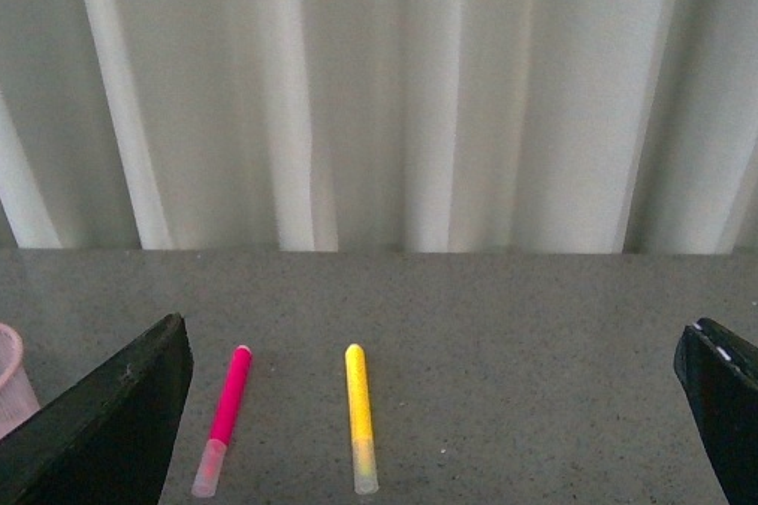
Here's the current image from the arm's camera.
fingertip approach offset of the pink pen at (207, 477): 17.8 cm
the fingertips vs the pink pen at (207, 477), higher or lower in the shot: Higher
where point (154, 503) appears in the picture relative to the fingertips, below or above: Below
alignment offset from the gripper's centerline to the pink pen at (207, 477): Left by 12.3 cm, down by 29.4 cm
